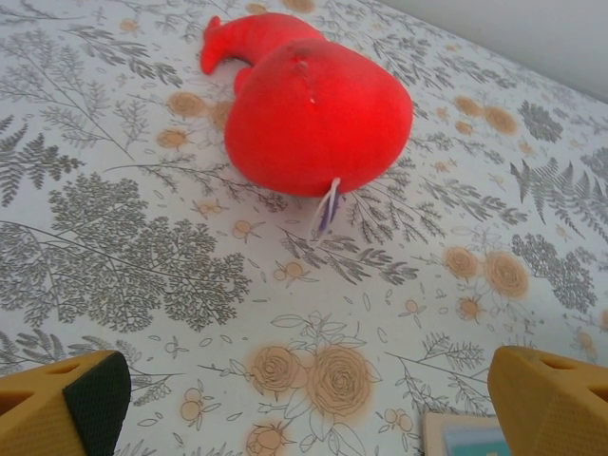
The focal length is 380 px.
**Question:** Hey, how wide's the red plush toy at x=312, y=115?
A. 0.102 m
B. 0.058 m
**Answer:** A

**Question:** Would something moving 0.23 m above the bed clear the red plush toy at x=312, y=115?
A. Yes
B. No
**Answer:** A

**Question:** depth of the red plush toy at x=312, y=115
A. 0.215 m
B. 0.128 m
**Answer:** A

